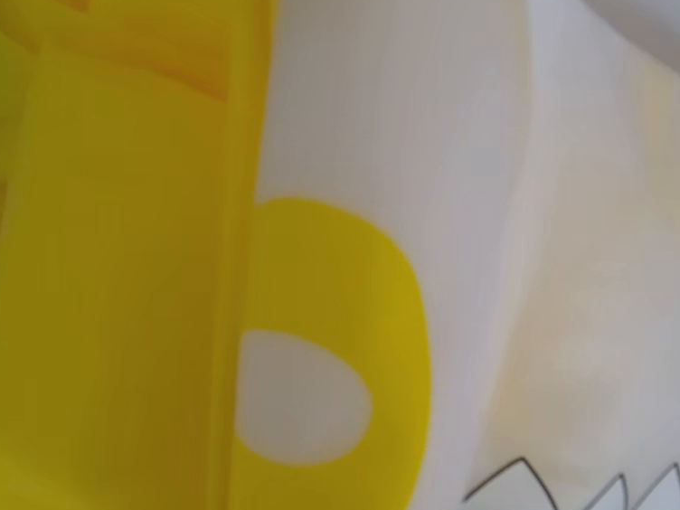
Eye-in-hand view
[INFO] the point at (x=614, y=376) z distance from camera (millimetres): 112
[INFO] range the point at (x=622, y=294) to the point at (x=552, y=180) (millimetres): 29
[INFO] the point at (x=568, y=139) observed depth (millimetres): 98
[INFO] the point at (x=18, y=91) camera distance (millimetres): 97
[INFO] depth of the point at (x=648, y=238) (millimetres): 114
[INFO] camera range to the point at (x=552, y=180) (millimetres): 96
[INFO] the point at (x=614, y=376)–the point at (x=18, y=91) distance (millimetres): 111
